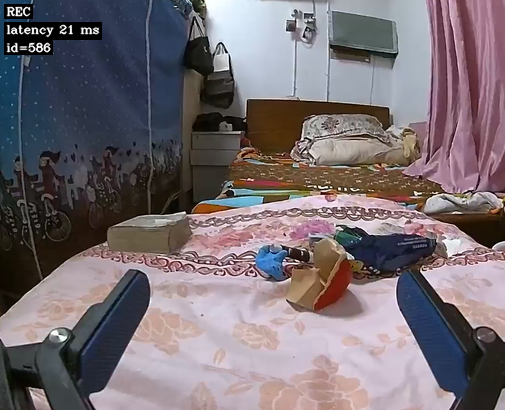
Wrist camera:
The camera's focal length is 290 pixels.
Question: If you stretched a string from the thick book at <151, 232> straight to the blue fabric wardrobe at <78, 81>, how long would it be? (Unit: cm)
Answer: 72.4 cm

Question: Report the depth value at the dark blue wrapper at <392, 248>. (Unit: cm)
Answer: 28.0 cm

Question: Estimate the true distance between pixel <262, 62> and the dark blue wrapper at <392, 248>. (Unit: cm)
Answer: 274.7 cm

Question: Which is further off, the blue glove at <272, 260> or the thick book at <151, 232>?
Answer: The thick book

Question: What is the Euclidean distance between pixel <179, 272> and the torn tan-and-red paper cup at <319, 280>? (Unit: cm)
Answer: 14.9 cm

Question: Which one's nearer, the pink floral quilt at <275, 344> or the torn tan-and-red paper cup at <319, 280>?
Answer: The pink floral quilt

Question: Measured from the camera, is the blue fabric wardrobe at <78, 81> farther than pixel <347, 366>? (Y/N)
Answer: Y

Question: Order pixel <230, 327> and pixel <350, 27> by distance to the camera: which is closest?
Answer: Pixel <230, 327>

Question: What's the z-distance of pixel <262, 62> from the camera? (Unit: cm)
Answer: 261.5 cm

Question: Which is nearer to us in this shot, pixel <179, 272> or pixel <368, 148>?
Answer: Pixel <179, 272>

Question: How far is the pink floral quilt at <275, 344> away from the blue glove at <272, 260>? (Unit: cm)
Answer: 9.3 cm

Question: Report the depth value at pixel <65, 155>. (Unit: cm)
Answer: 73.8 cm

